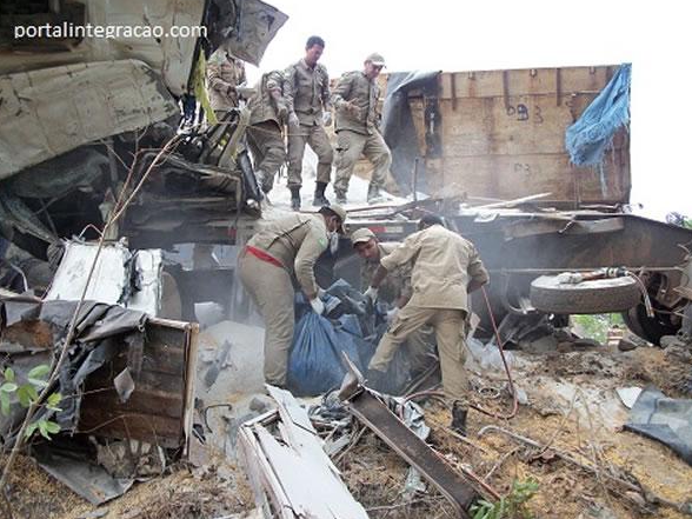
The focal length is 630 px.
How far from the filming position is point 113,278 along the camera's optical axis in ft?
13.5

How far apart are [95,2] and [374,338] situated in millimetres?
3708

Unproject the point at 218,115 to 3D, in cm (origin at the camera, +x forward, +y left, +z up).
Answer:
(680, 137, 154)

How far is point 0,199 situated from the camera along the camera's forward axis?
5.14m

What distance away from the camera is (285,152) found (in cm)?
769

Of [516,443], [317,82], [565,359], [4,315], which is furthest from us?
[317,82]

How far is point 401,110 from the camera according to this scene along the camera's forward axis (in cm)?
934

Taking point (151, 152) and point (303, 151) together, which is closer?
point (151, 152)

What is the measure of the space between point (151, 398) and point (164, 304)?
5.47 feet

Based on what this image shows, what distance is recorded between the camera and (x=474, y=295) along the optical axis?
6.64m

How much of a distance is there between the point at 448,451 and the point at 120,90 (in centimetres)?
411

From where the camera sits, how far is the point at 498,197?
9.03 m

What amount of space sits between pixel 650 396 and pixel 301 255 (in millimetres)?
2947

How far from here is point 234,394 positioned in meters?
4.79

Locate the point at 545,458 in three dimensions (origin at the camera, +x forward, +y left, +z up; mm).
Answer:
(3918, -1233, -1229)

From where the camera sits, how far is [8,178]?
5236mm

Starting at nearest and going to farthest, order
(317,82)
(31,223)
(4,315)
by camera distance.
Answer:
(4,315) < (31,223) < (317,82)

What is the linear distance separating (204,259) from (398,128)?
3852 millimetres

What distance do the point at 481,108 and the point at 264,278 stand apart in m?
5.36

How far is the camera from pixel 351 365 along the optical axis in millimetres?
4114

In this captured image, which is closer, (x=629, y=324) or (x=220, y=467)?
(x=220, y=467)

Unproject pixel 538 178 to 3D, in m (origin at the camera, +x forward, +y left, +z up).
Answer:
(9.08, -2.76, 1.16)

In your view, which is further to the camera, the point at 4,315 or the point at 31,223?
the point at 31,223
